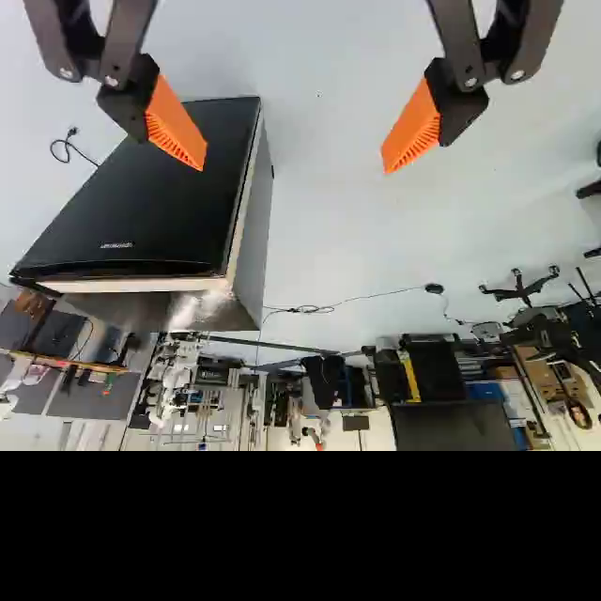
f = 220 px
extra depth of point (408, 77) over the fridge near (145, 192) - 269 millimeters
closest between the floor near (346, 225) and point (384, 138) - point (384, 138)
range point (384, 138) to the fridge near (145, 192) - 981 millimeters
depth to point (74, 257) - 458 millimeters
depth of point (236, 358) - 5823 millimeters
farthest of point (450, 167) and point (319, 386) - point (319, 386)
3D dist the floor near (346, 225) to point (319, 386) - 5041 millimeters
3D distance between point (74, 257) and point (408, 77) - 1149 millimeters
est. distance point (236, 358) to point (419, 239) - 5964 millimeters
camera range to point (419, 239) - 1672 millimeters
